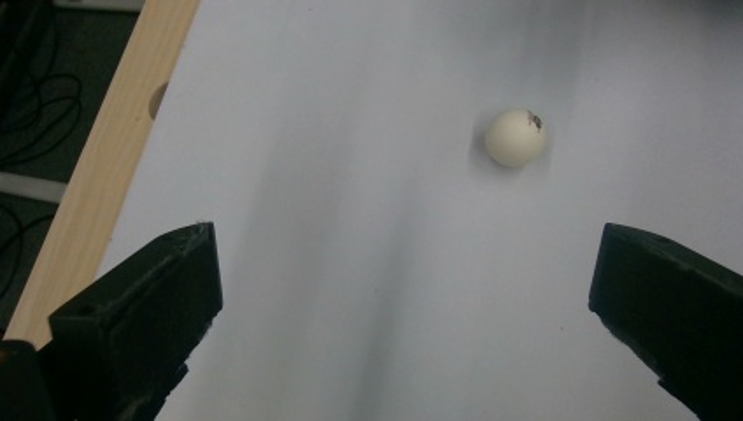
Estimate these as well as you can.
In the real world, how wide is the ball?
4.1 centimeters

